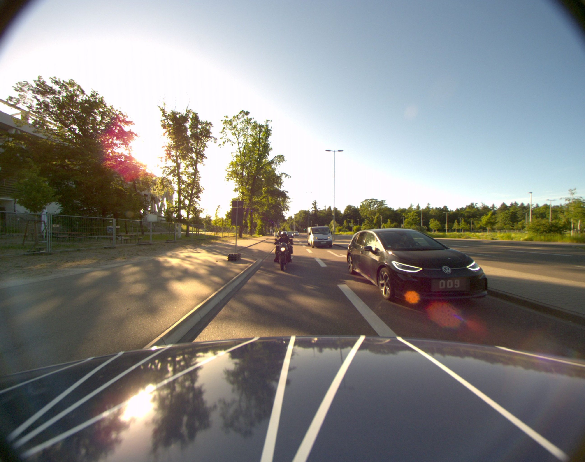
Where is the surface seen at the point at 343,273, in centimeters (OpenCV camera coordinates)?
(194, 156, 802)

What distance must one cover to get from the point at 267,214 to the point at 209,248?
135 ft

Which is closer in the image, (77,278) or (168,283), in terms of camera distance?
(168,283)

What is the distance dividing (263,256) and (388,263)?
10.7m

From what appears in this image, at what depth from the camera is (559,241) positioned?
64.0 ft

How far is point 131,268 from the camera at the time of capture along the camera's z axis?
321 inches

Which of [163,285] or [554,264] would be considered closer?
[163,285]

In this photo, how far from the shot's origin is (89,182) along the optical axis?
75.2ft

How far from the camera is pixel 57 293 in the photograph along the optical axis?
4933 millimetres

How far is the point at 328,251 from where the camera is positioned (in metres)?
16.1

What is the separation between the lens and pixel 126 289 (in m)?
5.42

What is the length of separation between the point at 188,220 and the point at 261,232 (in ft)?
97.0

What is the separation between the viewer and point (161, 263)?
31.3 feet

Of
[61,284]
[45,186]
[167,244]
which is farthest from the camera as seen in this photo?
[167,244]

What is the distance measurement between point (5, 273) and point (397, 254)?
12152 mm

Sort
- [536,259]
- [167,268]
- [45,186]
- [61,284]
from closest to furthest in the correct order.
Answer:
[61,284] < [167,268] < [536,259] < [45,186]

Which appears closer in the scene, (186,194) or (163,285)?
(163,285)

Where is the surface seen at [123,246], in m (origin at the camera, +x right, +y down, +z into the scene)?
(-13.54, 1.03, 16.35)

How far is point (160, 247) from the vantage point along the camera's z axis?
1605cm

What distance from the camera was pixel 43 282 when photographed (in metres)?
5.89

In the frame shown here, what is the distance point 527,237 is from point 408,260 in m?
28.9

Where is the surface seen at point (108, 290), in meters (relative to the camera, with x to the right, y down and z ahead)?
(-4.73, 1.47, 5.25)

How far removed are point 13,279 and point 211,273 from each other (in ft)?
18.0
